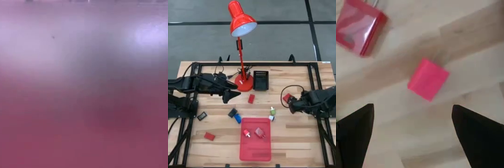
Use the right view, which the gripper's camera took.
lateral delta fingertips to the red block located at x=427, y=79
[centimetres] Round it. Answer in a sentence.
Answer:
With respect to the gripper tips, the lateral displacement of the red block located at x=427, y=79 is 2 cm to the right.
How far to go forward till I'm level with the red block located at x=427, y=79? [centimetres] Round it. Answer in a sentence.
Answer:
Looking down the gripper's axis, the fingertips are behind the red block located at x=427, y=79 by 6 cm.
